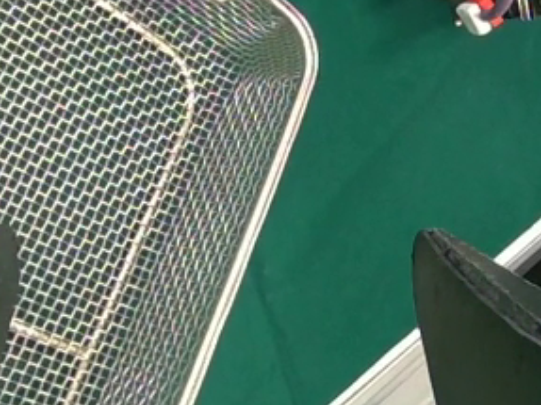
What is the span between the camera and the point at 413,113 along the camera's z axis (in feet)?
1.652

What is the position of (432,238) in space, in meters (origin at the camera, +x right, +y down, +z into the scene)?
(0.030, 0.007, 0.140)

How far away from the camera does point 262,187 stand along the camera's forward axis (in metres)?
0.336

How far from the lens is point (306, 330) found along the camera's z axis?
0.442 metres

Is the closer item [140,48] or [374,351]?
[140,48]

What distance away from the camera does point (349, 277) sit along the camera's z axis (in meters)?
0.465

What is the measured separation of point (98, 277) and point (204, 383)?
3.39 inches

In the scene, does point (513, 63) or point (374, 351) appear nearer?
point (374, 351)

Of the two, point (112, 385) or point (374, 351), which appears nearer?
point (112, 385)

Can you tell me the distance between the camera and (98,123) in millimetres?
356

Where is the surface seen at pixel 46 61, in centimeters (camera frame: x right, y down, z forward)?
(-10.4, -6.5, 33.6)

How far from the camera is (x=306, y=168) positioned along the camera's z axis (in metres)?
0.441

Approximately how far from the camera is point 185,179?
0.384 meters

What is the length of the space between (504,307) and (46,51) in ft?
0.927

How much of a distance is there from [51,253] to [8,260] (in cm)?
20.7

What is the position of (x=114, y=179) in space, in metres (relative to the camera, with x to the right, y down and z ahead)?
(-0.077, -0.011, 0.363)

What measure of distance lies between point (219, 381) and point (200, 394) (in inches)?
0.53

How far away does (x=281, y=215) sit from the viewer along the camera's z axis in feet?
1.407

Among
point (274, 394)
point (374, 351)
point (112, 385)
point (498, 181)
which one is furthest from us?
point (498, 181)

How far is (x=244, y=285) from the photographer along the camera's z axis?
41.1 cm

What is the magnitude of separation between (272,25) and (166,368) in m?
0.167

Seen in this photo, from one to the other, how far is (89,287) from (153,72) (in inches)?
4.41

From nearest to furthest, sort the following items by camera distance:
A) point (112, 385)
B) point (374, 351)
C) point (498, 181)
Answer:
point (112, 385) → point (374, 351) → point (498, 181)
